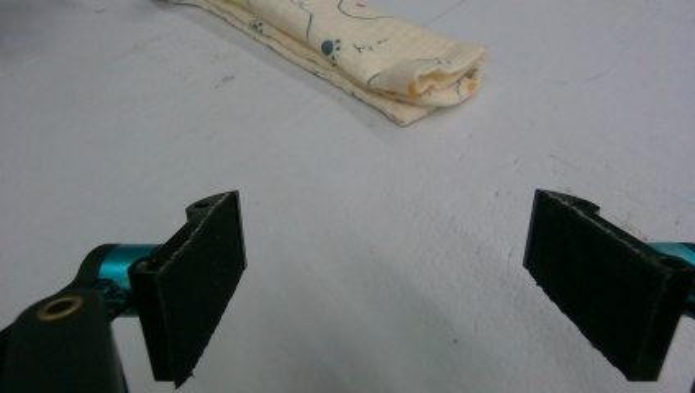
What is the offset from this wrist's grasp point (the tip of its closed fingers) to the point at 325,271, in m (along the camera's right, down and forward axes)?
(-0.018, 0.025, 0.037)

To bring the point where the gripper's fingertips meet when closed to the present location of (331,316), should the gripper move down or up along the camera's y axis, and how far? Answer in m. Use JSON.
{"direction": "down", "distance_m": 0.040}

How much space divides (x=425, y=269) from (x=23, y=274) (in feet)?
0.58

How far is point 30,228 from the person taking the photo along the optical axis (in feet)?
0.56

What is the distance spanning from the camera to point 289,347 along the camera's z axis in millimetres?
131

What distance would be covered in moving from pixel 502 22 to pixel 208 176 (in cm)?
25.3

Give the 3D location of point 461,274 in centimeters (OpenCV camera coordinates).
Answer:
(4.7, 3.2, 14.7)

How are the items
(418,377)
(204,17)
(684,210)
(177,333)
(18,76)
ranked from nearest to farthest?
1. (177,333)
2. (418,377)
3. (684,210)
4. (18,76)
5. (204,17)

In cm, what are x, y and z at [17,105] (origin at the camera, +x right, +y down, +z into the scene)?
(-22.2, -6.1, 23.8)

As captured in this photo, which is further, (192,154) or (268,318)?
(192,154)

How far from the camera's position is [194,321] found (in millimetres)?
73

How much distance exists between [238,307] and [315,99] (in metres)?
0.14

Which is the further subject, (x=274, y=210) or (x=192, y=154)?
(x=192, y=154)

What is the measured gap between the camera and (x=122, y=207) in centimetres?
17.7

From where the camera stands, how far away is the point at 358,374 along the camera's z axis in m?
0.12

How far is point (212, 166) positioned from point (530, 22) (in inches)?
10.43

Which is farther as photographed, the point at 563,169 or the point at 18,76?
the point at 18,76

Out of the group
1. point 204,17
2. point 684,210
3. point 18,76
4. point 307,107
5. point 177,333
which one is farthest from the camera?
point 204,17

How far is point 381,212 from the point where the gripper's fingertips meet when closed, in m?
0.06

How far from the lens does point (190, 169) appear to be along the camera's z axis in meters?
0.19

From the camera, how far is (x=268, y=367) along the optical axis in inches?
4.98

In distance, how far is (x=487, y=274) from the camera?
0.15 metres

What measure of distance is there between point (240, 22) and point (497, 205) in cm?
24.3

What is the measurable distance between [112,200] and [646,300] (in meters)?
0.21

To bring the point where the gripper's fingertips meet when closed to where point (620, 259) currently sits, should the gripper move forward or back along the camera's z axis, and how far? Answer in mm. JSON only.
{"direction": "back", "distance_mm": 43}

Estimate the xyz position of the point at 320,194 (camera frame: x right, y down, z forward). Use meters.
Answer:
(-0.013, -0.001, 0.177)

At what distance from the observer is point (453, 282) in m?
0.14
